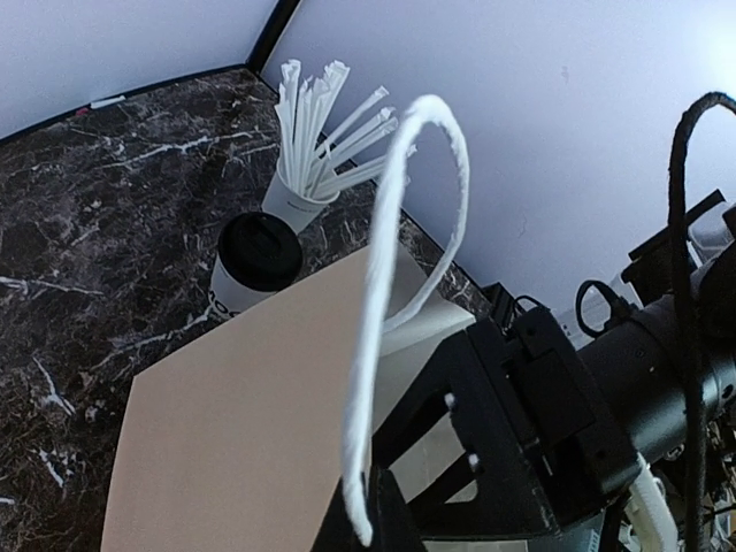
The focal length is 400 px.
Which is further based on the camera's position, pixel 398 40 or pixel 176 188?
pixel 398 40

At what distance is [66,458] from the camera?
27.0 cm

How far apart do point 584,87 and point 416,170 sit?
1.181 ft

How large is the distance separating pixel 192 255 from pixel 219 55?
47.7 cm

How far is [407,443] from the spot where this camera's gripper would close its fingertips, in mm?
38

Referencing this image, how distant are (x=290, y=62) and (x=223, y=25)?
37.1cm

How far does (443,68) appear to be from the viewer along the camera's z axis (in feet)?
2.081

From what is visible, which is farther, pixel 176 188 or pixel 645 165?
pixel 645 165

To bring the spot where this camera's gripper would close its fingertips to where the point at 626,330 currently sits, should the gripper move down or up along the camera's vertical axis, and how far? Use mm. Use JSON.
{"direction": "up", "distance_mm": 35}

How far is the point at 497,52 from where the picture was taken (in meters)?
0.574

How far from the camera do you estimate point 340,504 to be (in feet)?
0.240

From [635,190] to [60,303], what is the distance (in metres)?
0.859

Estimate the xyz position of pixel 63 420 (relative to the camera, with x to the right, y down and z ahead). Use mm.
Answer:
(-281, 136, 286)

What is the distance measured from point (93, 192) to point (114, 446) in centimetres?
31.0

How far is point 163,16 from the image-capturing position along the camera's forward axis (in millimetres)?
478

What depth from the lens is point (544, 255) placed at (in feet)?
2.356

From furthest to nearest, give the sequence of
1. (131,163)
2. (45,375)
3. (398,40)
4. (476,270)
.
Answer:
(476,270) → (398,40) → (131,163) → (45,375)

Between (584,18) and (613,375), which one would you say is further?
(584,18)

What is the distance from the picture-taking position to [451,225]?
2.530ft

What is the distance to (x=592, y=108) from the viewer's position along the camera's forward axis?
1.782 ft

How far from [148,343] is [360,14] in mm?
676

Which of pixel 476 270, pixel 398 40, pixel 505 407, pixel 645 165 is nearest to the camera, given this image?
pixel 505 407

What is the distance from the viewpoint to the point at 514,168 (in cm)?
66.8

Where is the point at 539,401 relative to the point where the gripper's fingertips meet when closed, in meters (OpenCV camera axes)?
(0.051, -0.018, 0.011)

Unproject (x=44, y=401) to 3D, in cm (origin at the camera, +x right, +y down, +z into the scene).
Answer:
(-30.2, 11.9, 28.2)

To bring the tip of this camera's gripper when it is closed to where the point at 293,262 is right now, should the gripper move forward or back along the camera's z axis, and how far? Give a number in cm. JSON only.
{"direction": "forward", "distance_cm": 29.3}

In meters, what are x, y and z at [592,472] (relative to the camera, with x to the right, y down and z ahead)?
(0.063, 0.052, 0.084)
